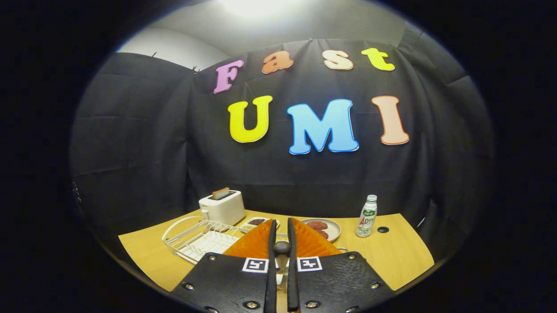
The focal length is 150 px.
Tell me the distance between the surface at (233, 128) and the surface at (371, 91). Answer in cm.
Looks like 85.3cm.
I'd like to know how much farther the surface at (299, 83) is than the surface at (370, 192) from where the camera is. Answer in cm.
13.5cm.
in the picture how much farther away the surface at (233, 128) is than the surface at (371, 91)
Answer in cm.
Just about 27.6cm.
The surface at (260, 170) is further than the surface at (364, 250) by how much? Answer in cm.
48.1cm more distance.
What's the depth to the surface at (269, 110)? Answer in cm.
Close to 79.3cm.
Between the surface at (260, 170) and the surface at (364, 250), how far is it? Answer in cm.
They're about 67.0cm apart.
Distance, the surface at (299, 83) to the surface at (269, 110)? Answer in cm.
About 25.0cm, straight-line.
